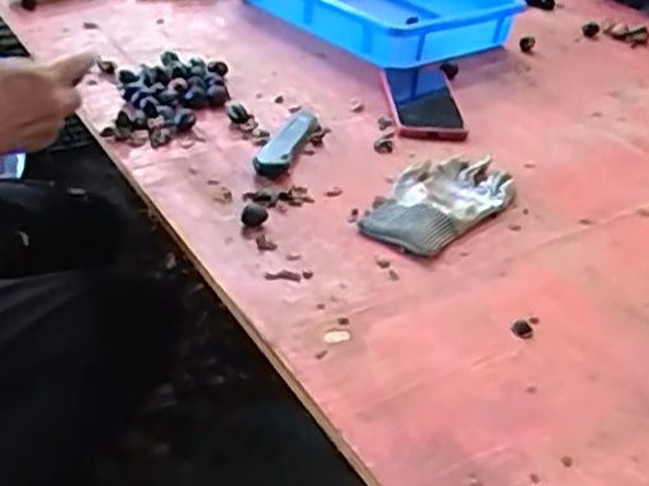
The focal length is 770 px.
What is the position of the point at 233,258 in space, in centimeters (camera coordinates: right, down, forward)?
(-7.4, 1.3, 62.1)

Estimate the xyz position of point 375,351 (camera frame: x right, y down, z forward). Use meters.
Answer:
(0.037, 0.077, 0.551)

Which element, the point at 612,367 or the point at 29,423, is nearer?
the point at 612,367

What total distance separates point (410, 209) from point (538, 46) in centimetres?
53.9

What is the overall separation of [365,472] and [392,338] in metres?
0.128

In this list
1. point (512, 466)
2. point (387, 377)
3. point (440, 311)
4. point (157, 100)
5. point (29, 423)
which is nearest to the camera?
point (512, 466)

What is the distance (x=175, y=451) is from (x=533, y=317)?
1.785 feet

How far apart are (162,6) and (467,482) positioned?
2.956ft

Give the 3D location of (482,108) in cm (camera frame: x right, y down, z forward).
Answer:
(18.5, -15.9, 91.4)

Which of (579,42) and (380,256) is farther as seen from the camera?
(579,42)

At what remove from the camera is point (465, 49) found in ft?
3.369

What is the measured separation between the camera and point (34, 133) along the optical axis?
649 mm

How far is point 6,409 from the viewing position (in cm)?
66.1

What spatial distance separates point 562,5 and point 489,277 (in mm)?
790

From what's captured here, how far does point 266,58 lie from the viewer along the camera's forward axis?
1.003 metres

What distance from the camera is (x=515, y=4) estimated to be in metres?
1.053

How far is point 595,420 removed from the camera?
0.506 meters

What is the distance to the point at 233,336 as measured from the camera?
1072mm

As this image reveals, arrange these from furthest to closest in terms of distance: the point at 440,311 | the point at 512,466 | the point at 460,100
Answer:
the point at 460,100
the point at 440,311
the point at 512,466

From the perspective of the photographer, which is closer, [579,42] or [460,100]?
[460,100]

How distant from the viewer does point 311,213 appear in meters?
0.694

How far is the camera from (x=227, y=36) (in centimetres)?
108.6

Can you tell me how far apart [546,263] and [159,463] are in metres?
0.544
